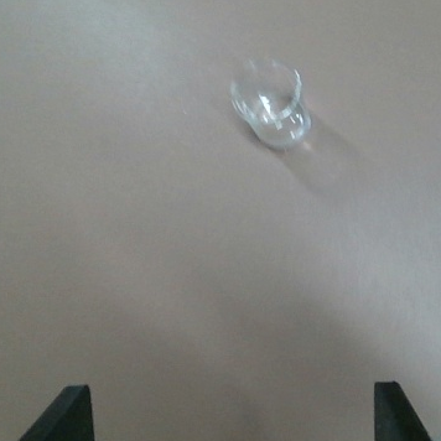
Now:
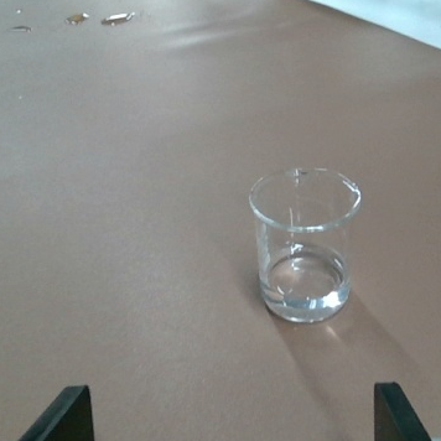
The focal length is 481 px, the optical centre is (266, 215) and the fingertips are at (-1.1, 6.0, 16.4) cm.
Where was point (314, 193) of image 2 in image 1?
[269, 76]
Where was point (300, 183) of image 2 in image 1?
[258, 70]
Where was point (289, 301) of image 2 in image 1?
[277, 139]
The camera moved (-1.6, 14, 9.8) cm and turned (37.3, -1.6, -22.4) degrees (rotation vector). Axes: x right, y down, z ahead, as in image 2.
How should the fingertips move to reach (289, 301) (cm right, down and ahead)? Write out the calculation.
Match in image 1: (277, 139)
Lens distortion: small
Without the rotation = (277, 139) rotated by (-37.3, 1.6, 22.4) degrees = (257, 480)
Shift in y = 480 - 301 = 179 px
Pixels from centre = 480 - 215 = 265 px
Depth = (focal length * move down - pixels from centre * move ahead) / shift = (481 * 14 - 265 * 9.8) / 179 = (6734 - 2597) / 179 = 4137 / 179 = 23.1 cm
Right of the camera = (x - centre x) * depth / focal length = (289 - 266) * 23.1 / 481 = 1.1 cm
Down from the camera = (y - centre y) * depth / focal length = (301 - 215) * 23.1 / 481 = 4.1 cm
From the fingertips = (right, down, depth) - fingertips = (1.1, 4.1, 23.1) - (-1.1, 6.0, 16.4) = (2.2, -1.9, 6.7) cm
If I closed now, would that point be between the fingertips? no
